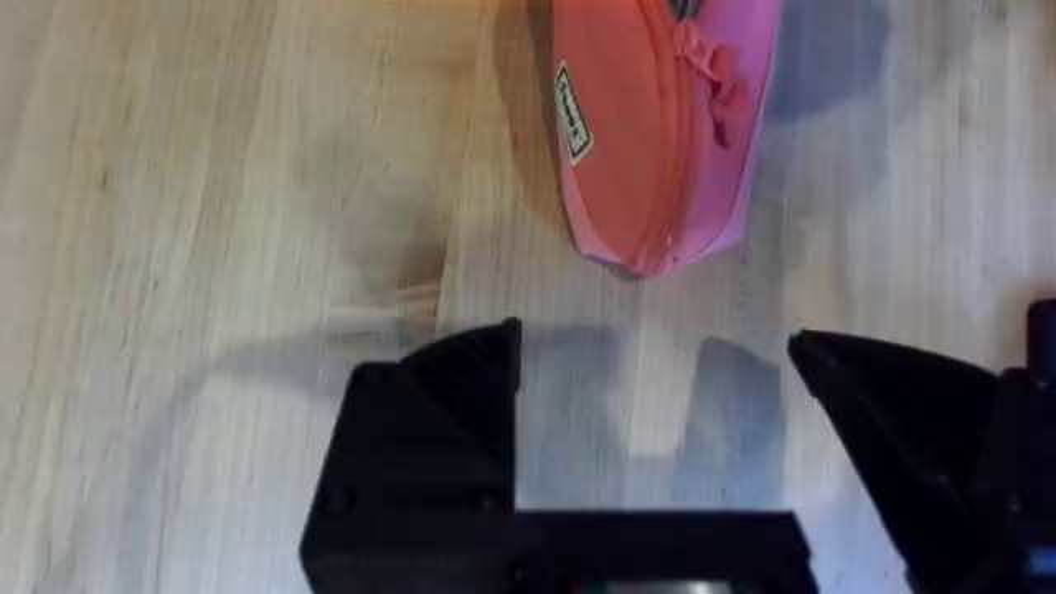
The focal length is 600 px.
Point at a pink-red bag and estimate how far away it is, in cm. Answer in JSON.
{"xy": [662, 75], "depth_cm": 19.7}
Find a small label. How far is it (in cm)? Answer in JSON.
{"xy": [578, 134], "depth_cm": 24.3}
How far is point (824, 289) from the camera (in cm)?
28.7
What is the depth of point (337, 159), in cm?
26.8
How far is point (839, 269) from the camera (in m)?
0.290
